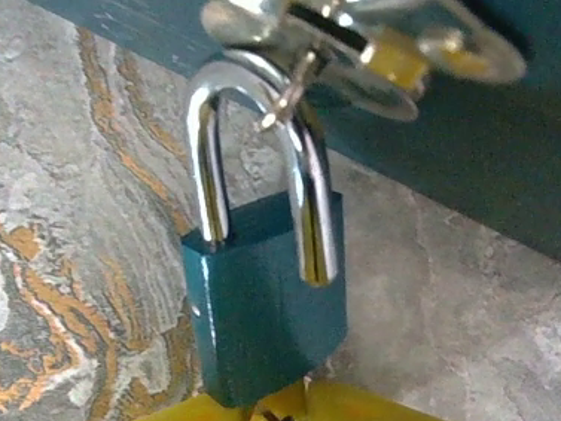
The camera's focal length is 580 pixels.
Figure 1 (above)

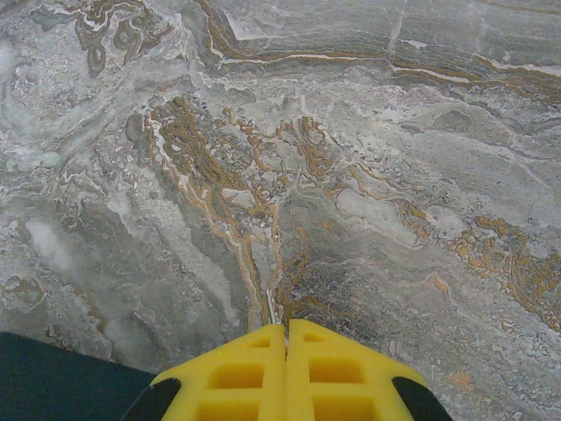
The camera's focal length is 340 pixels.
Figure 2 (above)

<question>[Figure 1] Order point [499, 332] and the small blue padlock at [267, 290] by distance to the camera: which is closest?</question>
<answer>The small blue padlock at [267, 290]</answer>
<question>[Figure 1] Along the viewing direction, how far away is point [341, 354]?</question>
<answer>Approx. 0.098 metres</answer>
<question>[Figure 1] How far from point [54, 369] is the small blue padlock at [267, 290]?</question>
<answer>Approx. 0.041 metres</answer>
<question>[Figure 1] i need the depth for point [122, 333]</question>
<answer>Approx. 0.095 metres</answer>
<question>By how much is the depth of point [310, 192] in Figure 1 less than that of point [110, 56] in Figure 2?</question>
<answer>0.116 metres</answer>
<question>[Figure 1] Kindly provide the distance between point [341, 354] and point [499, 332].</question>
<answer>Approx. 0.027 metres</answer>
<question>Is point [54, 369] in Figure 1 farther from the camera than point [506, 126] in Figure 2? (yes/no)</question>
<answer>No</answer>
